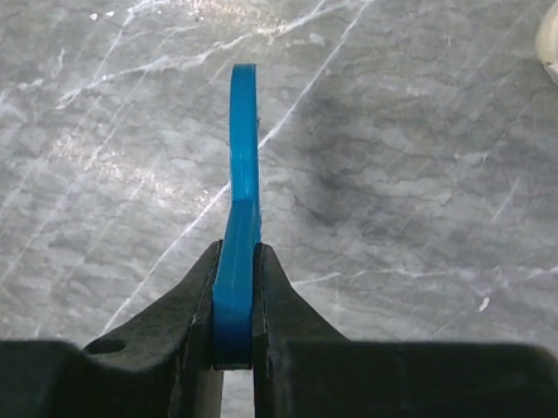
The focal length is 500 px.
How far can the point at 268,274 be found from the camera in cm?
11.2

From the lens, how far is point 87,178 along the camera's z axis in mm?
309

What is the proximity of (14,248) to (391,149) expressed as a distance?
0.840ft

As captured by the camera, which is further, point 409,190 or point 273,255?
point 409,190

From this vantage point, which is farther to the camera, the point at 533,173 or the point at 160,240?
the point at 160,240

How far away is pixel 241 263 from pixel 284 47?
182mm

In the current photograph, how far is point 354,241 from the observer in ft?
0.954

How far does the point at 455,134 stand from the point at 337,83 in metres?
0.068

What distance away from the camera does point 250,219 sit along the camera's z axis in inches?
5.83

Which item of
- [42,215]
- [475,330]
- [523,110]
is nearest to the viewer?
[523,110]

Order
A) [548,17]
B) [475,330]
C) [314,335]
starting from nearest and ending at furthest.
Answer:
[314,335] → [548,17] → [475,330]

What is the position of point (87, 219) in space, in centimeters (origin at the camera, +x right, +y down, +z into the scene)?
(-12.4, 0.7, 31.6)

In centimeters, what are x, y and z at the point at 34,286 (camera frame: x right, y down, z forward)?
(-16.8, 5.3, 33.6)

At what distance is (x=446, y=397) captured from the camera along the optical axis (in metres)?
0.031

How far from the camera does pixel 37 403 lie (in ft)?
0.101

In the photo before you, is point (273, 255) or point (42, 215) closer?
point (273, 255)

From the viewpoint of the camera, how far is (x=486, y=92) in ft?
0.852

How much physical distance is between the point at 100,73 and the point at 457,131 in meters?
0.208

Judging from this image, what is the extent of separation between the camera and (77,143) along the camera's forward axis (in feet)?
1.000

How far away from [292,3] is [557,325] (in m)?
0.231

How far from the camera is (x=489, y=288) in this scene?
0.285 m

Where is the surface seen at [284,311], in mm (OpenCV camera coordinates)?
(1, 18, 91)

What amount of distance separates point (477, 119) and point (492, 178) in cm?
3.3
